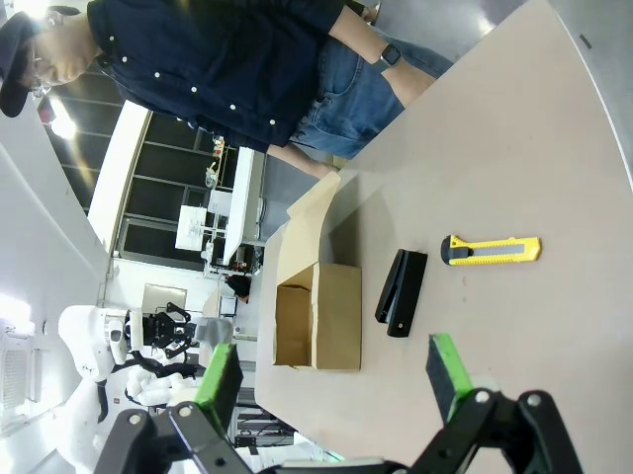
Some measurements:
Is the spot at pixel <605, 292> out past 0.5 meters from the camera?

Nope.

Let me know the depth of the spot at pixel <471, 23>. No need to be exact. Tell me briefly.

The depth is 1.4 meters.

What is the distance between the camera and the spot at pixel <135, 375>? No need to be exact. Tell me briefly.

2.0 meters, roughly.

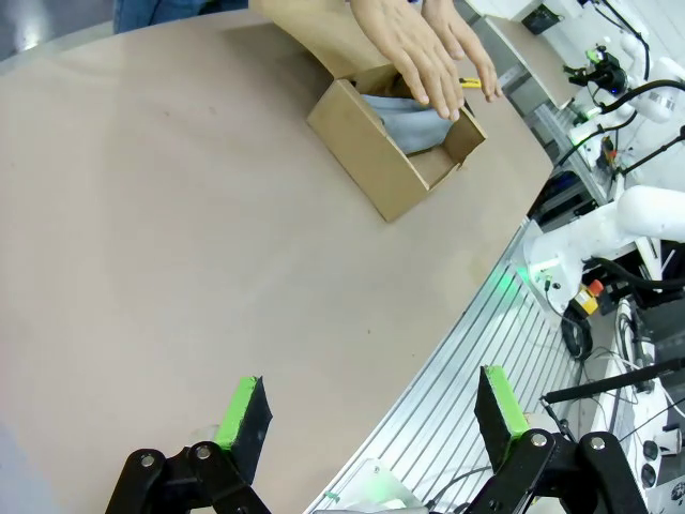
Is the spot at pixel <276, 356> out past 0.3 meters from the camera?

Yep.

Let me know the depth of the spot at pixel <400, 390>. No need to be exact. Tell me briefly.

The depth is 0.4 meters.

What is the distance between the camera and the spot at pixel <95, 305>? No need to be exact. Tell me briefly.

0.3 meters, roughly.

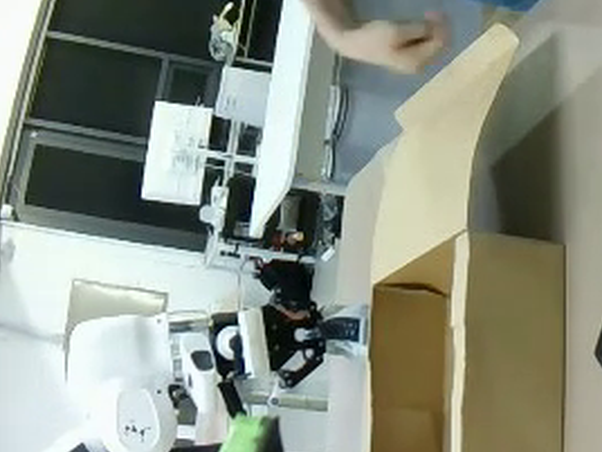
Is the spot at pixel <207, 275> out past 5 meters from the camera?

Yep.

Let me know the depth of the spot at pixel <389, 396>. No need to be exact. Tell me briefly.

The depth is 0.8 meters.

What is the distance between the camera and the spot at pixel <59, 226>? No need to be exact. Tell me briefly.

6.3 meters, roughly.

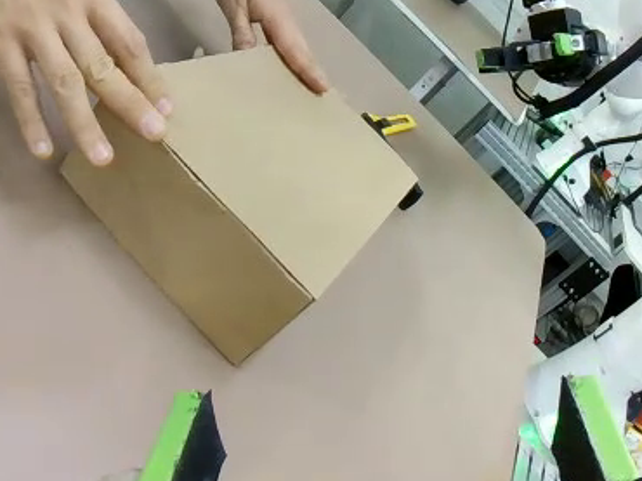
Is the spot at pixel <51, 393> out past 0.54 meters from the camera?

Nope.

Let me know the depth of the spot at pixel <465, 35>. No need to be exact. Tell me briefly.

The depth is 2.1 meters.

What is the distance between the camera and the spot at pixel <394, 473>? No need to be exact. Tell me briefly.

0.4 meters, roughly.

